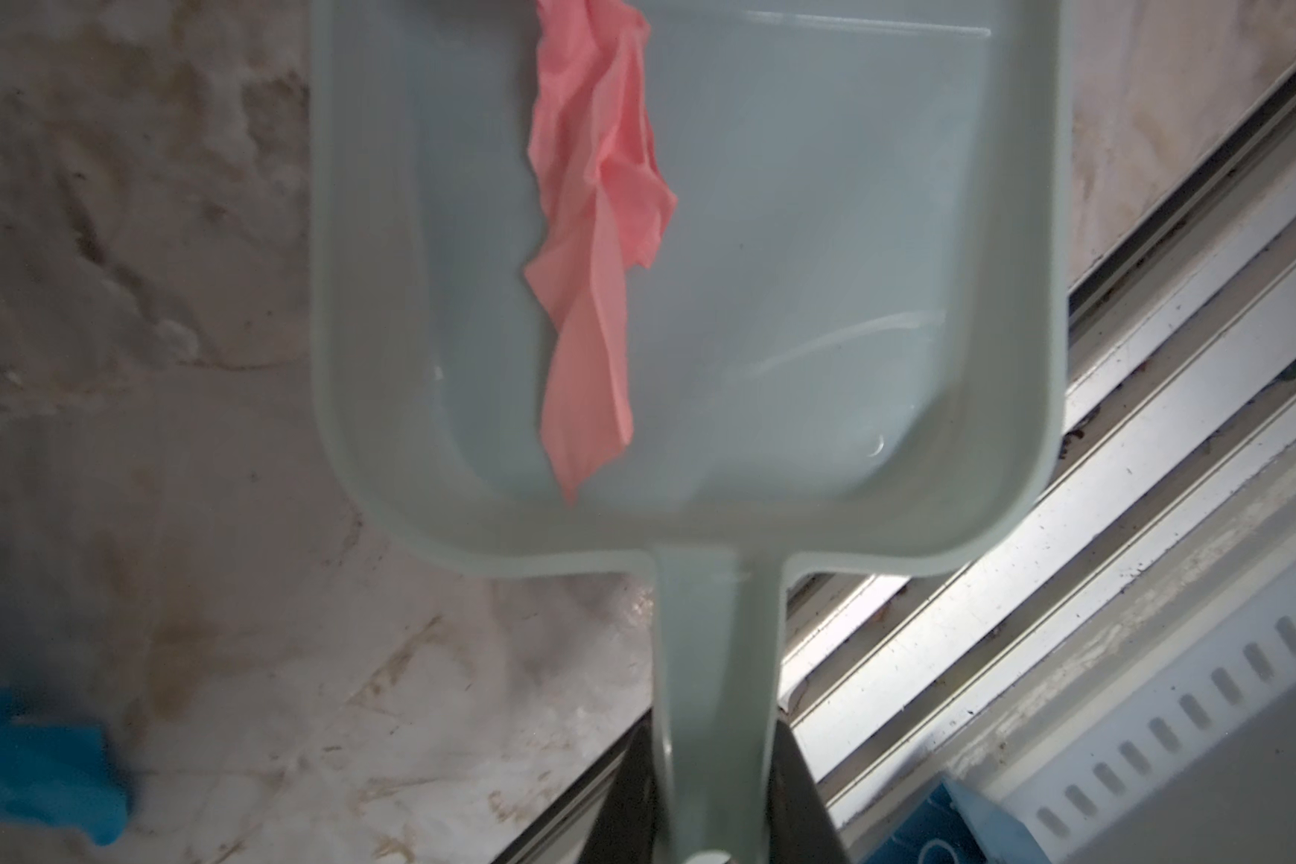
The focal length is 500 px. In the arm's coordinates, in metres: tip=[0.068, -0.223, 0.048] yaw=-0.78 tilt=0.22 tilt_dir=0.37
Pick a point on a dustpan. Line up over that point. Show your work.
Dustpan: at (851, 321)
Going straight down, the gripper lands at: (700, 762)
Offset right in the picture: about 0.034 m
Offset up in the picture: about 0.075 m
Picture right, in the arm's axes = (cos(yaw), sin(yaw)) = (cos(-0.78), sin(-0.78)) = (0.711, -0.703)
Picture up, in the arm's axes = (-sin(yaw), cos(yaw)) = (0.703, 0.711)
Move = offset right * picture right + offset up * picture up = 0.034 * (0.711, -0.703) + 0.075 * (0.703, 0.711) = (0.077, 0.029) m
Goal = tip + move = (0.068, -0.223) + (0.077, 0.029) = (0.145, -0.194) m
Distance to move = sqrt(0.077^2 + 0.029^2) = 0.082 m
Already lined up (within 0.02 m)? 0.082 >= 0.02, so no
